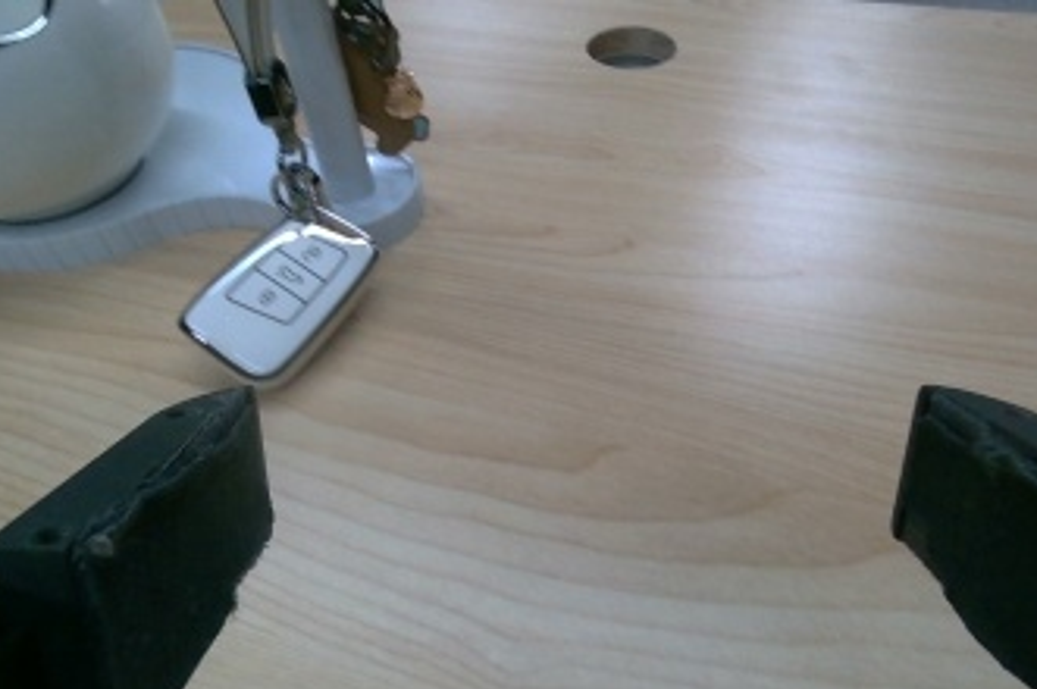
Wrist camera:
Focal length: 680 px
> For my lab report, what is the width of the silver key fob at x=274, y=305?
4.0 centimetres
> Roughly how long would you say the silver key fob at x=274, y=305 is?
6.4 centimetres
